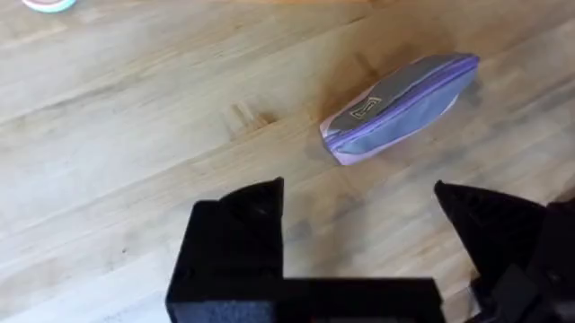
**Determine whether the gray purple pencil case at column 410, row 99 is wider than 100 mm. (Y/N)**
N

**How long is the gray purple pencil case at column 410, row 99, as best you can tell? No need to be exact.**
207 mm

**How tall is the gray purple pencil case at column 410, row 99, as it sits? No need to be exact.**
89 mm

